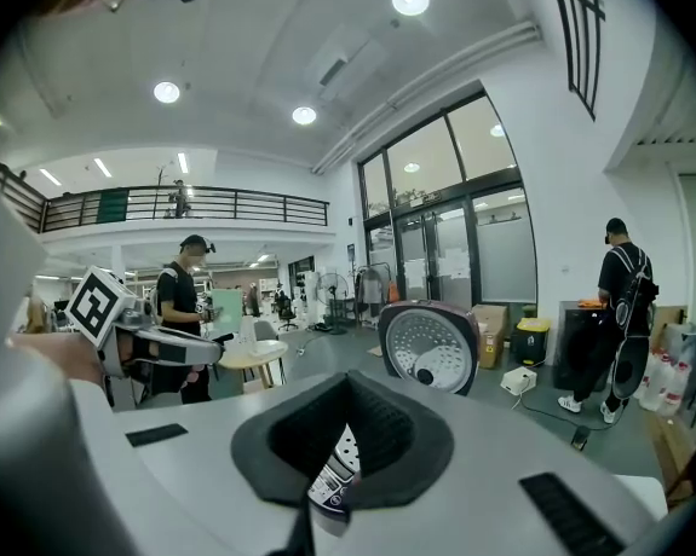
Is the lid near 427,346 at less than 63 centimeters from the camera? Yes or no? yes
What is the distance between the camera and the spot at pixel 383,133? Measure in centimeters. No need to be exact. approx. 343 centimeters
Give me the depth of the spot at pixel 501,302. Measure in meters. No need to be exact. approx. 2.35 meters
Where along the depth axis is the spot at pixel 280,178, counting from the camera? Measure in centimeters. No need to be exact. approx. 445 centimeters
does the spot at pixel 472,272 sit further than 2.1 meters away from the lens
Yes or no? yes
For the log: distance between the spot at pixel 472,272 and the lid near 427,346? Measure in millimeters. approx. 2960 millimeters
